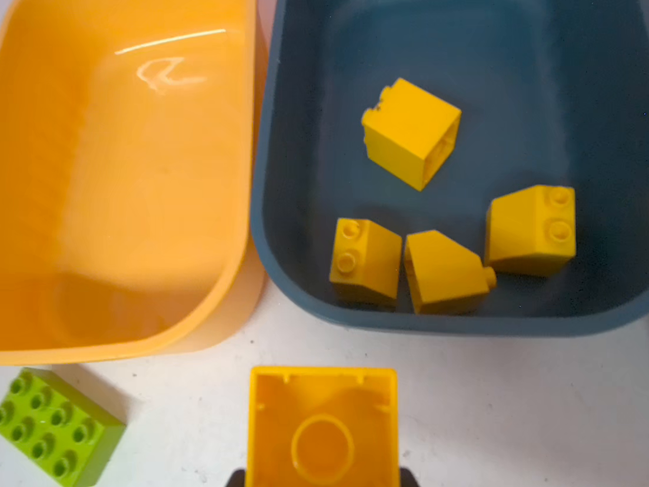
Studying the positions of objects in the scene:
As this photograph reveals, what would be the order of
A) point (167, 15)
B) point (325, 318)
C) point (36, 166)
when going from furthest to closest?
point (167, 15) > point (36, 166) > point (325, 318)

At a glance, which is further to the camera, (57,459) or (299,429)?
(57,459)

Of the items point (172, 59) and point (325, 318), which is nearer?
point (325, 318)

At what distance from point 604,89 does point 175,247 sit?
23.9cm

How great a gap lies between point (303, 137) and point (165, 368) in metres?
0.14

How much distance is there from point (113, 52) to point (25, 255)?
160 mm

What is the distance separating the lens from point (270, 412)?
8.2 centimetres

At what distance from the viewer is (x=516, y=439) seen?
17.9 cm

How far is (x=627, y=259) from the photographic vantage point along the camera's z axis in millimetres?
163

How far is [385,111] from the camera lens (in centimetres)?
21.5

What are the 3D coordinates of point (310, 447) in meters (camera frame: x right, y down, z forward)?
(-0.003, 0.039, 0.079)

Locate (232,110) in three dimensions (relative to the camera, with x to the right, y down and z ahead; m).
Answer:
(-0.063, -0.084, 0.272)

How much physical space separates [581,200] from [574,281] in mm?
40

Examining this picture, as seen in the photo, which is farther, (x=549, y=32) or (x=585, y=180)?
(x=549, y=32)

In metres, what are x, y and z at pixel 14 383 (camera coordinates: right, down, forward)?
(-0.167, 0.071, 0.202)

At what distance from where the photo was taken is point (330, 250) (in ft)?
0.73

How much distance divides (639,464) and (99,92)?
15.01 inches

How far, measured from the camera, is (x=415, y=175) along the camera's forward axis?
0.22 meters

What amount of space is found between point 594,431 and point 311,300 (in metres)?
0.14

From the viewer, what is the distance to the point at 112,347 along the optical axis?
154 millimetres

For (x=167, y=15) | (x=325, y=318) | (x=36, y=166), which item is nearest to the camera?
(x=325, y=318)

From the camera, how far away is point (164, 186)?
25.8 cm

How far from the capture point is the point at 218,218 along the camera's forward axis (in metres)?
0.24
